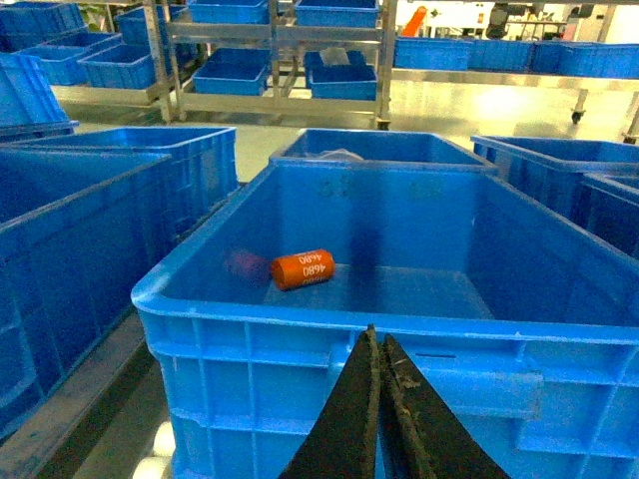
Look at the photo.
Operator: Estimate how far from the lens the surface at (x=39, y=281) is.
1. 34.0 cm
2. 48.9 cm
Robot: 1
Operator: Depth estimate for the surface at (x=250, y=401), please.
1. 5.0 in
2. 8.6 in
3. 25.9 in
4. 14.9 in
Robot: 2
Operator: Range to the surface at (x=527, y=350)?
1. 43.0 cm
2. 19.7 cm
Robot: 2
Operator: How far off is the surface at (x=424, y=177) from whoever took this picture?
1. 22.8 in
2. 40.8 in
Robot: 1
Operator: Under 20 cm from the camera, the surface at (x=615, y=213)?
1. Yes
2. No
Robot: 2
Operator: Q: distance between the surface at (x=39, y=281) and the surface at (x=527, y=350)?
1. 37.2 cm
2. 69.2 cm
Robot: 1
